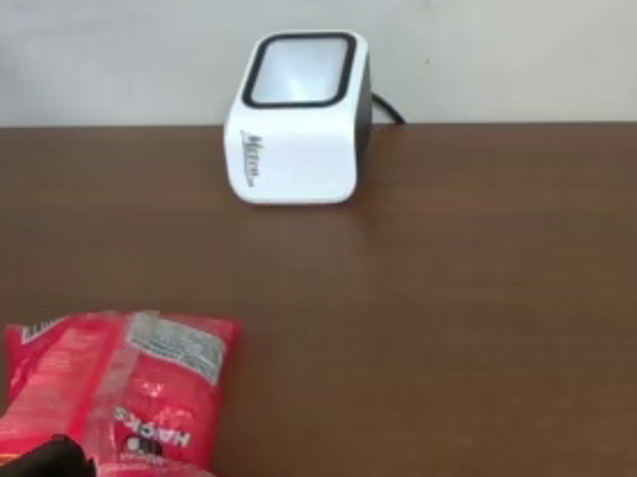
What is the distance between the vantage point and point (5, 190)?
61.3 centimetres

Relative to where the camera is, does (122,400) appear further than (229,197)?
No

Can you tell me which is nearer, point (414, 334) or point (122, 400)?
point (122, 400)

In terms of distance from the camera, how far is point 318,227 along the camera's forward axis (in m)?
0.496

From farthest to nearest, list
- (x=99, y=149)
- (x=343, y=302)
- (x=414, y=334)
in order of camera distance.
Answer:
(x=99, y=149) > (x=343, y=302) > (x=414, y=334)

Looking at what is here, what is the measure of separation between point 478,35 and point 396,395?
0.343m

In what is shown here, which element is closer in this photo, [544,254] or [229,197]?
[544,254]

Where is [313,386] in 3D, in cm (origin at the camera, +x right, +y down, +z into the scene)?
(-0.1, 7.1, 36.5)

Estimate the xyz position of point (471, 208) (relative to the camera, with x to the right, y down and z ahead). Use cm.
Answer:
(10.3, -2.0, 48.9)

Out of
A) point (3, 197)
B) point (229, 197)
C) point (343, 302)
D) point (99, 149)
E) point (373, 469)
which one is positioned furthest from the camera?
point (99, 149)

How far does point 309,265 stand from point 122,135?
0.296m

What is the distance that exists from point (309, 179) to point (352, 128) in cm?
4.6

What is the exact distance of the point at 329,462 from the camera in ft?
1.056

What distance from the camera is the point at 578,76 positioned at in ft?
1.883

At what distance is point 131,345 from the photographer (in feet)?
1.130

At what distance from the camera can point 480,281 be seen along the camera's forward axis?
0.415 m

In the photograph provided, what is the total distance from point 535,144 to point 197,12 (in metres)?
0.299

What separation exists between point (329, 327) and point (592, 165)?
24.6 centimetres

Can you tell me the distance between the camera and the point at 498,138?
0.577m

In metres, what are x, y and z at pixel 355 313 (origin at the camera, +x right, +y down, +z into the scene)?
(0.021, 0.041, 0.408)

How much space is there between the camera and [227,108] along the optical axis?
0.670 m

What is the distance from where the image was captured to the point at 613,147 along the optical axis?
1.768ft

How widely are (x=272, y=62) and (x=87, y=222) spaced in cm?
17.1
